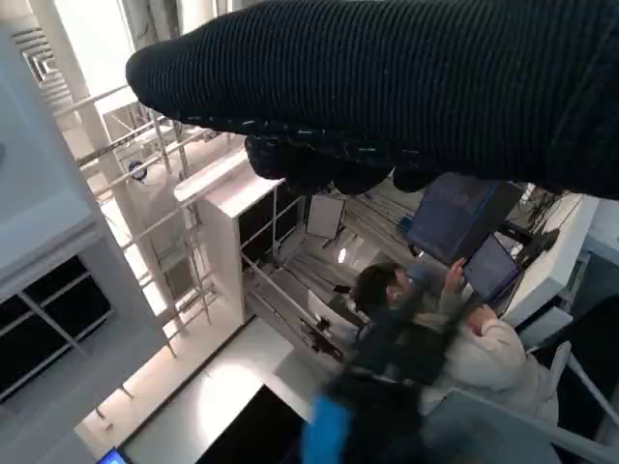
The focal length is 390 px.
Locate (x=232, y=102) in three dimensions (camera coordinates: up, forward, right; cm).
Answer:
(2.4, 7.3, -1.4)

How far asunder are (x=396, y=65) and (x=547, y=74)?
20 mm

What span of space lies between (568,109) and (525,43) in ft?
0.033

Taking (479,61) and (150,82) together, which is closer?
(479,61)

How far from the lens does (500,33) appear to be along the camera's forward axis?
0.170ft

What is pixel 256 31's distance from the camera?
0.066m

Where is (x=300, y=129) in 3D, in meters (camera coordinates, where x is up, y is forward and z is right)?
(0.018, 0.070, -0.001)

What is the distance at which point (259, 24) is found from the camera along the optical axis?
0.066 m

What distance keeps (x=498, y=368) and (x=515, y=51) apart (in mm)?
1059

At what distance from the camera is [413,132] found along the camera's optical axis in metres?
0.061

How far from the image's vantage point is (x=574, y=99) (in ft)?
0.159

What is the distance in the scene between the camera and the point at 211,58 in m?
0.070

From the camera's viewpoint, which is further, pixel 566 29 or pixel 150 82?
pixel 150 82

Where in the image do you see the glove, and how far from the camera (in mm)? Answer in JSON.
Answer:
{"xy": [406, 87], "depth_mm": 58}

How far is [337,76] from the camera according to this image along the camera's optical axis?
6.1 centimetres

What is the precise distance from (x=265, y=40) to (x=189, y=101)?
0.020 metres

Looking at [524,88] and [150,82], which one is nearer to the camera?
[524,88]

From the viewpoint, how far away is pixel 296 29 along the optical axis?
2.48 inches
